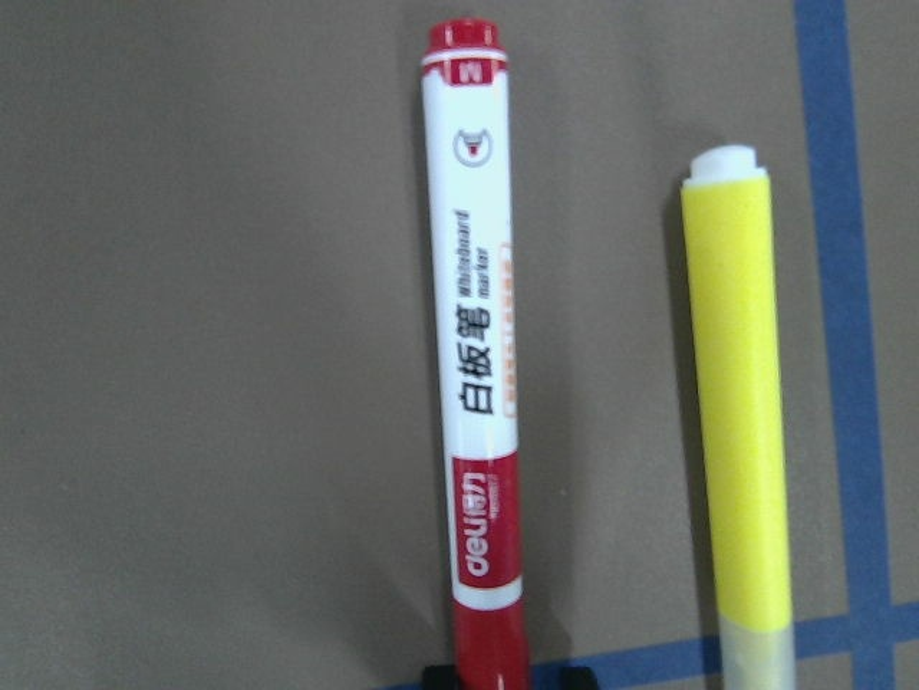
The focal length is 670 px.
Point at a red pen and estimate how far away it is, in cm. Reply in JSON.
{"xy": [464, 82], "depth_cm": 11.5}
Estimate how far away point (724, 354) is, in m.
0.132
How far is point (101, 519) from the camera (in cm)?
14.7
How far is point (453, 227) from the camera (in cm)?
12.1
